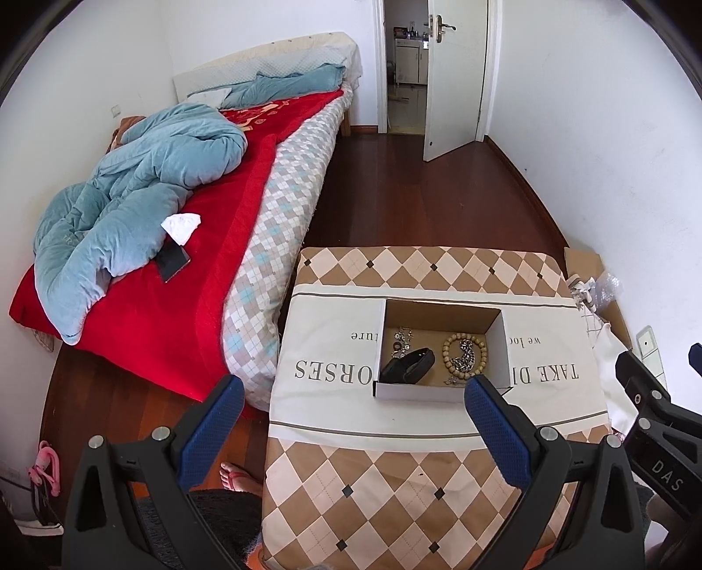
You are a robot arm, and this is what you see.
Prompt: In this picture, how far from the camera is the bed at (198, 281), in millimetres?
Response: 436

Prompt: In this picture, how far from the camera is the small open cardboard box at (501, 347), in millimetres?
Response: 335

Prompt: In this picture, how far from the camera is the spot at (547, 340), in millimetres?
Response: 386

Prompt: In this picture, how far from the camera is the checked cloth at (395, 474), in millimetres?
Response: 295

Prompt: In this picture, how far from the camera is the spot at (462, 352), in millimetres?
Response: 390

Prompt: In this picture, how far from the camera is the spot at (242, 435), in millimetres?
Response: 734

